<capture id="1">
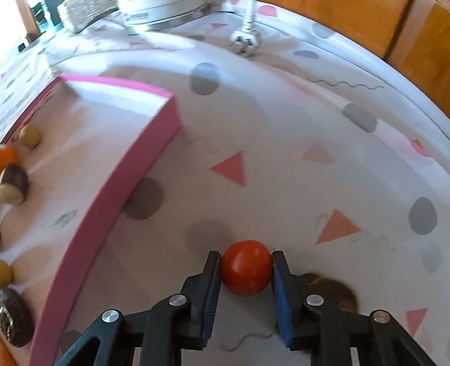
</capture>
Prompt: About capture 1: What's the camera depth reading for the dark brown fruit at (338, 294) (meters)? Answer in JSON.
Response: {"estimate_m": 0.096}

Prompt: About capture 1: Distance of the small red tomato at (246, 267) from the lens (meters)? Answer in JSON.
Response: {"estimate_m": 0.102}

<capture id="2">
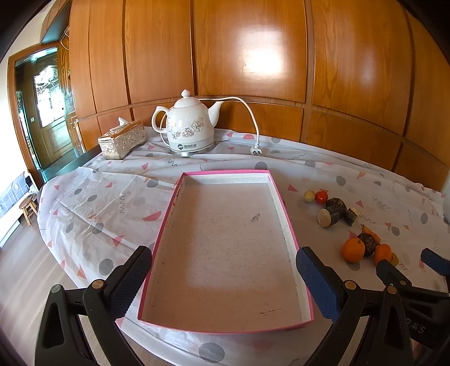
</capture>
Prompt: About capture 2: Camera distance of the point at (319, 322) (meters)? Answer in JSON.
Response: {"estimate_m": 0.144}

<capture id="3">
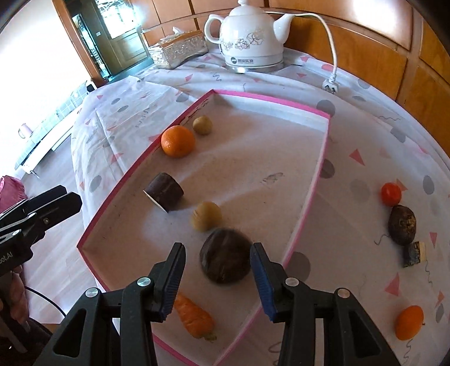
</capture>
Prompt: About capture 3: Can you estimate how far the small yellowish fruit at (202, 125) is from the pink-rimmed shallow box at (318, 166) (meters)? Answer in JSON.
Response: {"estimate_m": 0.151}

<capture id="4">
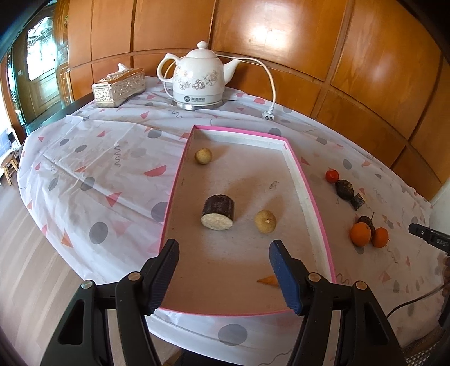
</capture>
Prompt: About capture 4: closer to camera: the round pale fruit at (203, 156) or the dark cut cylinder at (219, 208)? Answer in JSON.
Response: {"estimate": "dark cut cylinder"}

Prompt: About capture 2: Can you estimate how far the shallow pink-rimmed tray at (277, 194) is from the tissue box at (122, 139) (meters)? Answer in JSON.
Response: {"estimate_m": 0.546}

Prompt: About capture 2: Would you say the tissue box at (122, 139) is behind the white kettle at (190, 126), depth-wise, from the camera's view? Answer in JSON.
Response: {"estimate": true}

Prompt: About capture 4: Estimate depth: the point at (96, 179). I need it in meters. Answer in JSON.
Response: {"estimate_m": 0.229}

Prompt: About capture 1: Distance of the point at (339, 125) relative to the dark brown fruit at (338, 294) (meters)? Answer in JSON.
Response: {"estimate_m": 0.121}

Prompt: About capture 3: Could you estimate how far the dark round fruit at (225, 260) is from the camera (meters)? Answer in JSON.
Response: {"estimate_m": 0.127}

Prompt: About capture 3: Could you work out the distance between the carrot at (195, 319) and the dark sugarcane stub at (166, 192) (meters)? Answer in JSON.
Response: {"estimate_m": 0.113}

